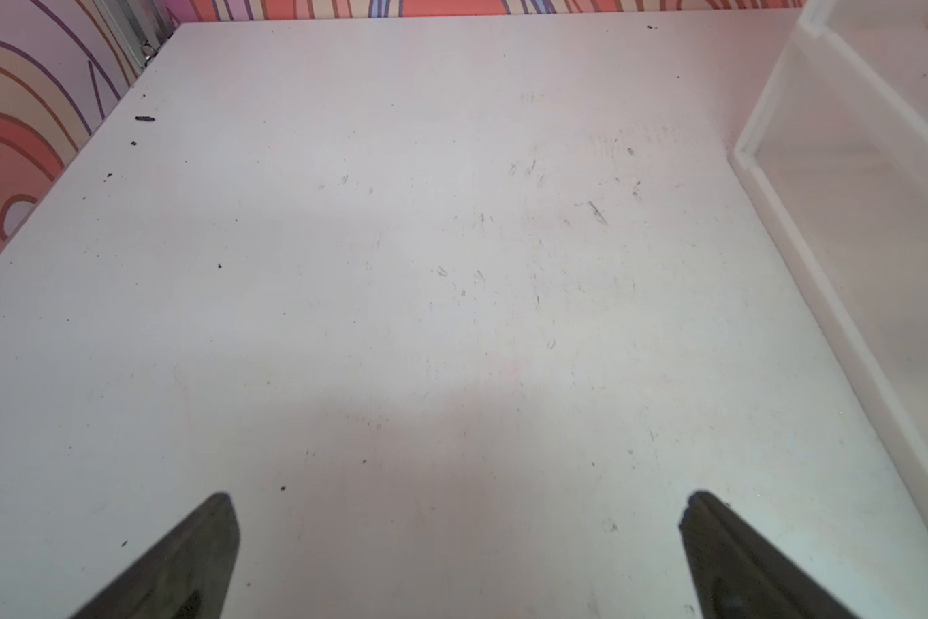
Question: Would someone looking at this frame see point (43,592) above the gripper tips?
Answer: no

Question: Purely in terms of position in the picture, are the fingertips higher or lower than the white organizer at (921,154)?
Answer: lower

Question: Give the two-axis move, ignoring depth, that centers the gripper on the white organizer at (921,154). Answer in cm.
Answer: right by 15.1cm, up by 5.0cm

